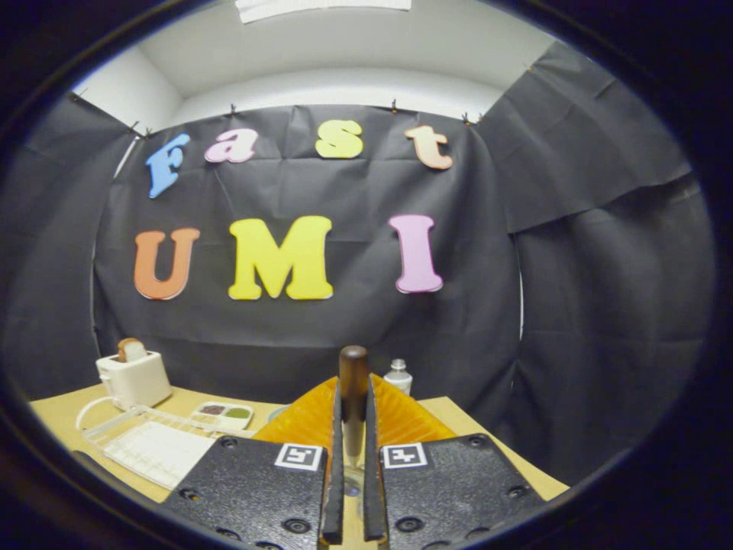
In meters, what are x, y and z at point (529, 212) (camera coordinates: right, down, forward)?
(0.616, -0.272, 0.746)

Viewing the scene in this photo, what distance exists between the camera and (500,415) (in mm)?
765

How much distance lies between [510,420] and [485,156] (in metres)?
1.344

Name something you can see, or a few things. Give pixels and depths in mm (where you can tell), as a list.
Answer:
- wooden table (62,416)
- amber ribbed plate (310,420): 82 mm
- white wire dish rack (153,443)
- spoon (353,373)
- small clear bottle (398,376)
- white toaster (134,377)

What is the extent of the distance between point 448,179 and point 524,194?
1.046 ft

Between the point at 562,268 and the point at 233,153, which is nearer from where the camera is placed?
the point at 562,268

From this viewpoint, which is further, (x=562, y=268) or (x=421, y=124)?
(x=421, y=124)

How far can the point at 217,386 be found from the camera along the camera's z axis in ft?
2.114

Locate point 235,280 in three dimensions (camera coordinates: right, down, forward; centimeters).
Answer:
(-42.1, 1.9, 71.4)

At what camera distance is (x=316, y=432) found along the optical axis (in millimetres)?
73

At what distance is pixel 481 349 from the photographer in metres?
0.813

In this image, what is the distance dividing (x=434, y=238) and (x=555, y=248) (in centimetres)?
44.9

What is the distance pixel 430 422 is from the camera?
0.259 feet

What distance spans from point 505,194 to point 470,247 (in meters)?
0.335

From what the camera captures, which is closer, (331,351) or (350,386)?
(350,386)

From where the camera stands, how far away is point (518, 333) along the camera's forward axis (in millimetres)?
827

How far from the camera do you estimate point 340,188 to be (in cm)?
81.1

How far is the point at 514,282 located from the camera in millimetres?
849
